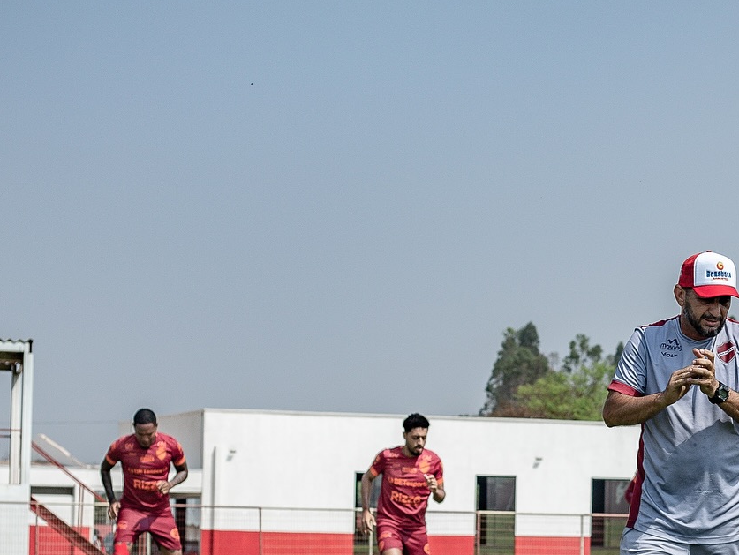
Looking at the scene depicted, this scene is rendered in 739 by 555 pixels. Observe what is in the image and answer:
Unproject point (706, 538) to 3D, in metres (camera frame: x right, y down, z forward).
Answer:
(1.60, 1.23, 7.01)

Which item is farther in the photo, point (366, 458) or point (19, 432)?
point (366, 458)

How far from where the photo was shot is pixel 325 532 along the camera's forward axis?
40133 mm

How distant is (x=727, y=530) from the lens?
7.04 meters

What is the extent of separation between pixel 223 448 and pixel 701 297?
120ft

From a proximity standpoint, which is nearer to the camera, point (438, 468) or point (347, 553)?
point (438, 468)

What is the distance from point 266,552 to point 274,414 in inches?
212

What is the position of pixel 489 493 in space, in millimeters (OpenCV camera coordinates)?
(3668, 6608, 45557)

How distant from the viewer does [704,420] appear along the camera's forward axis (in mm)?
7123

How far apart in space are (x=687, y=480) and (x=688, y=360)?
1.89 ft

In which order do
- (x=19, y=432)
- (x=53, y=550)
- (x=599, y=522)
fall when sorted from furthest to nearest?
(x=599, y=522)
(x=53, y=550)
(x=19, y=432)

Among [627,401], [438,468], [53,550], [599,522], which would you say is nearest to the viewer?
[627,401]

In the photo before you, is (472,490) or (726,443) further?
(472,490)

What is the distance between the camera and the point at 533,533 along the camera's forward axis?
42.2 m

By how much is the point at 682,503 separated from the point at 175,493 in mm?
40141

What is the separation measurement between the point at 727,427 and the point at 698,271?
785 millimetres

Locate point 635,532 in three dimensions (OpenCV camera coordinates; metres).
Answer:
(1.27, 1.21, 7.07)

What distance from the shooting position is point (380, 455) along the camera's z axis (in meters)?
15.5

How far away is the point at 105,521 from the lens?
41.3 m

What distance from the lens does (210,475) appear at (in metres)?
42.6

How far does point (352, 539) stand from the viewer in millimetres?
39976

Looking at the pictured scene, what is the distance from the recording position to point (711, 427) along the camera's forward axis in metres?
7.12

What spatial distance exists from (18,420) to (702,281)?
21.5 metres
